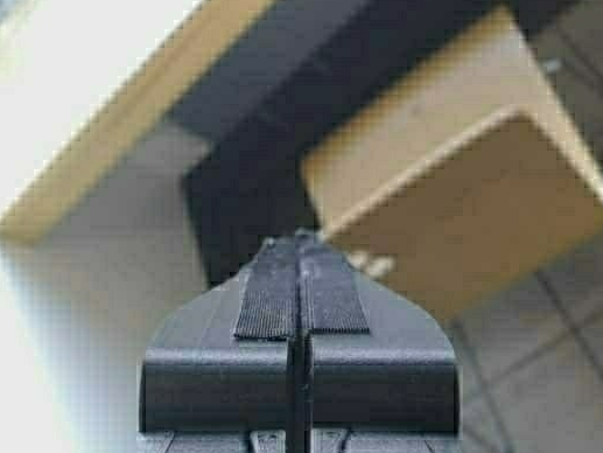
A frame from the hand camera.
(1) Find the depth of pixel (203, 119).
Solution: I'd estimate 165.6 centimeters.
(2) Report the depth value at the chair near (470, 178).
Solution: It's about 61.3 centimeters away.
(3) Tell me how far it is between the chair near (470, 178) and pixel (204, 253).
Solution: About 104.6 centimeters apart.
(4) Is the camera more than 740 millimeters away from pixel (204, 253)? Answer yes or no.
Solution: yes
